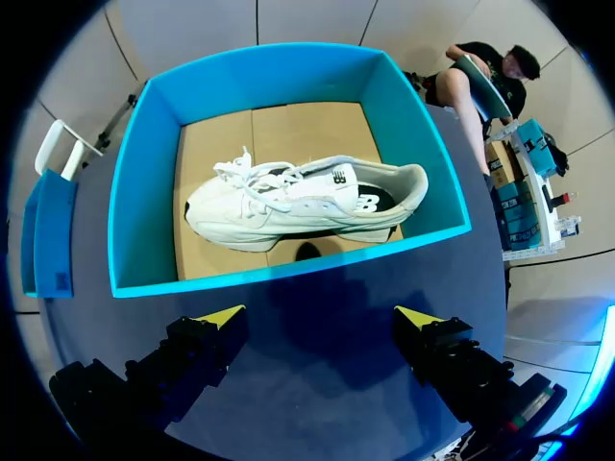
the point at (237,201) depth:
198 millimeters
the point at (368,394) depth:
260 millimeters
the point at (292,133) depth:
305 millimeters
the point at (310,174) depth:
204 millimeters
